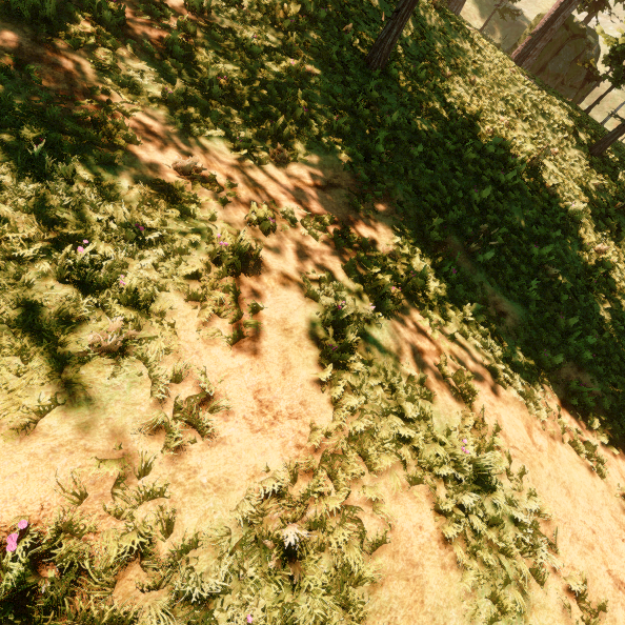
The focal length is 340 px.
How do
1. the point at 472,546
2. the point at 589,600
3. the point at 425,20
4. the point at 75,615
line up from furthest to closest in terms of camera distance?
the point at 425,20, the point at 589,600, the point at 472,546, the point at 75,615

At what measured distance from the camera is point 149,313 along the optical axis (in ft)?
12.2

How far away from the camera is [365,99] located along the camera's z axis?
365 inches

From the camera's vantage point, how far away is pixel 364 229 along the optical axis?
6.93m

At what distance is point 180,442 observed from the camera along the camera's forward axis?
3.05 metres

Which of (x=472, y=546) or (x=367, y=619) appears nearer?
(x=367, y=619)

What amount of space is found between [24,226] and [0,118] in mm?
1870

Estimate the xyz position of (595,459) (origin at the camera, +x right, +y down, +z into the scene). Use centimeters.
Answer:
(491, 255, 592)

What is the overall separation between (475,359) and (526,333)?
2.56 metres

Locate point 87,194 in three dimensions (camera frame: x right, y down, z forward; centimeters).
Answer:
(-285, -150, 423)

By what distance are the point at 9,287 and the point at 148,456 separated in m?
2.15

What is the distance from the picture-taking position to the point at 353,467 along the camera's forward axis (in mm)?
3636

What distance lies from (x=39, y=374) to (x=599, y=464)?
320 inches

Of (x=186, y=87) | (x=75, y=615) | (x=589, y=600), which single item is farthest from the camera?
(x=186, y=87)

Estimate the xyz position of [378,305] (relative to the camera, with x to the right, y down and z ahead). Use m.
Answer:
(1.06, -0.11, 5.46)

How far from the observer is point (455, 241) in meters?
8.52

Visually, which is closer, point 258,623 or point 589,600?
point 258,623

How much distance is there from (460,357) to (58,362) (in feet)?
18.6

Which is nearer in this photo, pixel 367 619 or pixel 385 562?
pixel 367 619

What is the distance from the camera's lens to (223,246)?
4455 millimetres

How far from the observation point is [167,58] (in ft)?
22.7

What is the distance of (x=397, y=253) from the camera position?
6.88m

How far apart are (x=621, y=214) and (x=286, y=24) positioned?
13890mm
